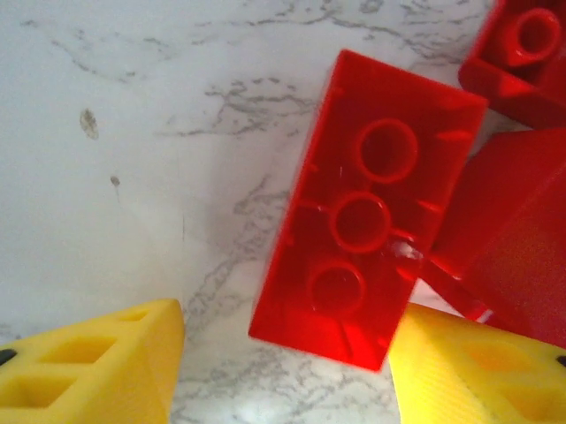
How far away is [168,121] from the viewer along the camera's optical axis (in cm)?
9.0

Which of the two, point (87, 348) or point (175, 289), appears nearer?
point (87, 348)

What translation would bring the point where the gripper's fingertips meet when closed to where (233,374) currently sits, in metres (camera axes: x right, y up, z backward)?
(-0.016, -0.020, -0.008)

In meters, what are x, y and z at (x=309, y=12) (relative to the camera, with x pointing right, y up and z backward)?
(0.007, 0.050, -0.086)

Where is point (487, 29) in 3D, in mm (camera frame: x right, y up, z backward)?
(43, 38, -71)

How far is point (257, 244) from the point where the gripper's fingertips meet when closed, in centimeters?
2.2

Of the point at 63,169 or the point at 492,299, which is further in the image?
the point at 63,169

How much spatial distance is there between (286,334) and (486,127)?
75 millimetres

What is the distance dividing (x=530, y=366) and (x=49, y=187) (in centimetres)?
11.7

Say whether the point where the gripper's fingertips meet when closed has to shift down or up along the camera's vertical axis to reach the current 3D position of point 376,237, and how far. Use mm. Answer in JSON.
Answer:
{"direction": "up", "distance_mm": 24}

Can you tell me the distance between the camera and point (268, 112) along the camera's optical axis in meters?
0.090

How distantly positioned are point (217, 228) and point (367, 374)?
6.3 centimetres

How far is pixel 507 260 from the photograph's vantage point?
6.5 centimetres

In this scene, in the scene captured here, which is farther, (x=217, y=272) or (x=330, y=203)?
(x=217, y=272)

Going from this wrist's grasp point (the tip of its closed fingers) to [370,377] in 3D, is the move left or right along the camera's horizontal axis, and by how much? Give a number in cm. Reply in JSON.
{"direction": "right", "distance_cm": 2.6}

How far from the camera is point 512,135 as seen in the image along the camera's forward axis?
8.2 centimetres

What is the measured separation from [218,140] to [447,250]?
0.061m

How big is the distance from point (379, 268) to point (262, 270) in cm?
3.4

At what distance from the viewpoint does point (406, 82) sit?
0.226ft

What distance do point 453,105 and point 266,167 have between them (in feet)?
0.152

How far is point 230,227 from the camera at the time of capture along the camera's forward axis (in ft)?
0.313

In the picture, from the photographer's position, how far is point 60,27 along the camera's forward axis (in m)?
0.086

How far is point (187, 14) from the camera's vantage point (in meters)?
0.086

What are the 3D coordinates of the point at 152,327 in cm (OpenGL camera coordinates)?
(-2.9, -2.6, -7.6)

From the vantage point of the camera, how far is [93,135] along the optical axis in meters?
0.091
